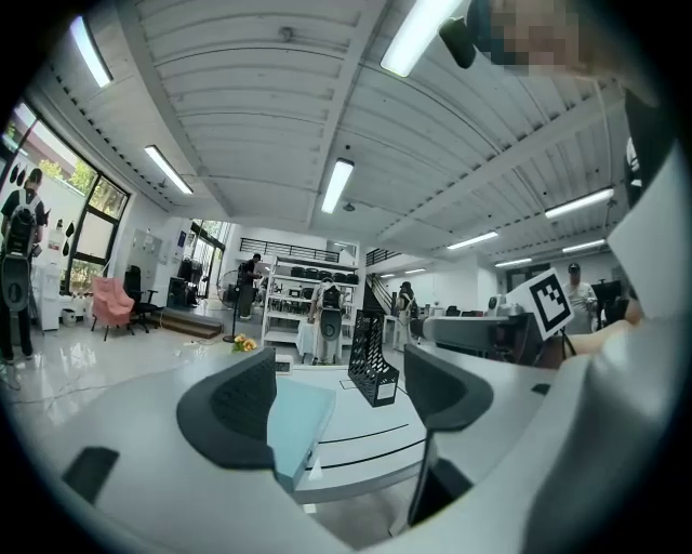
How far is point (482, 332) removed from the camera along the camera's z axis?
0.424 ft

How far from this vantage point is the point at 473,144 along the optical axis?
1.273 metres

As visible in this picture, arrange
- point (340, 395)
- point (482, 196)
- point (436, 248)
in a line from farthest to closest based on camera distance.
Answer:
point (436, 248) > point (482, 196) > point (340, 395)

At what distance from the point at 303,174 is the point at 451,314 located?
526.1cm

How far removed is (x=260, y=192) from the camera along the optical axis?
2687 mm

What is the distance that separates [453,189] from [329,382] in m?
2.776

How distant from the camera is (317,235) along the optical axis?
395.6 cm

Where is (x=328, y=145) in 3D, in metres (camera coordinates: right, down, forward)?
(-0.164, -1.352, 1.497)

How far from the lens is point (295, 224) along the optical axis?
383.4 centimetres

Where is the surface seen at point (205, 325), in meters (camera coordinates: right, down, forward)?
(-2.874, 1.136, 2.724)

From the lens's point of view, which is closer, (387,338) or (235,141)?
(235,141)

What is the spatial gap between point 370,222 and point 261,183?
2.377 metres

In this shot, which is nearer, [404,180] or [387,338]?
[404,180]

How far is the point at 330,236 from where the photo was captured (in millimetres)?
4033

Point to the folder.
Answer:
(298, 423)

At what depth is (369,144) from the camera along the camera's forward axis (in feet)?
5.327

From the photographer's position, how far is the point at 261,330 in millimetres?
3665

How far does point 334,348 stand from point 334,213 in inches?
103.51
